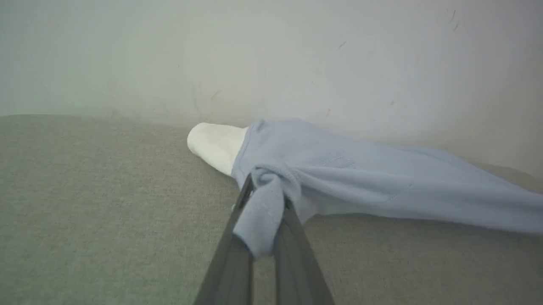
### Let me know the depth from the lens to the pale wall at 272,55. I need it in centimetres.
35.3

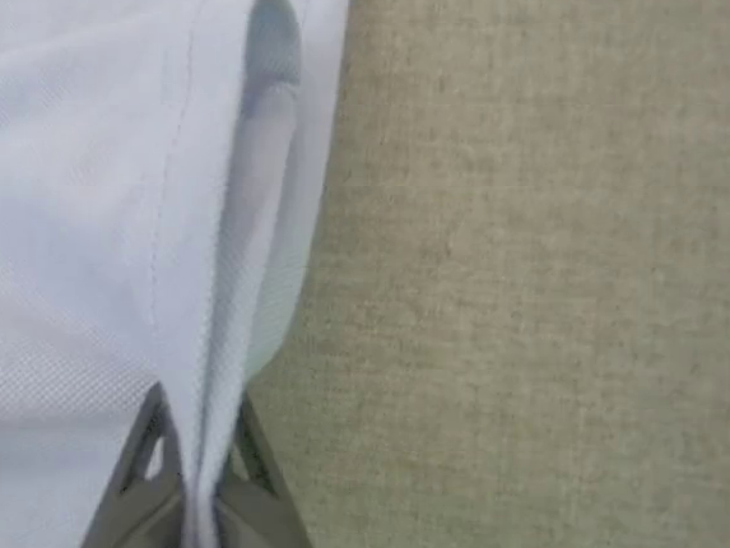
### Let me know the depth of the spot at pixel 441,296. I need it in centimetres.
14.6

